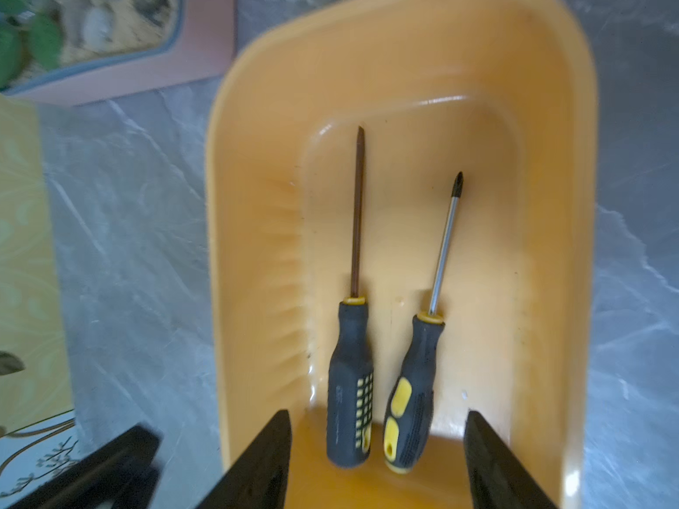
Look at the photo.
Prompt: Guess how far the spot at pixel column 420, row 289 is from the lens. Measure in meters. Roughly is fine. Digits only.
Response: 0.17

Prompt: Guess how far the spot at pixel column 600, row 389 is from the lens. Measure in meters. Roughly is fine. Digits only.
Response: 0.13

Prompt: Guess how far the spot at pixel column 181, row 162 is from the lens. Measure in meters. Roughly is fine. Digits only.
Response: 0.26

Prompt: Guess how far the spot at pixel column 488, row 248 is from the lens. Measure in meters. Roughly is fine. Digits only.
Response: 0.15

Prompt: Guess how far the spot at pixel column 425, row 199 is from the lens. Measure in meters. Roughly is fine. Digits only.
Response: 0.16

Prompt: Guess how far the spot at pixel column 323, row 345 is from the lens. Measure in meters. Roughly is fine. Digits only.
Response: 0.21

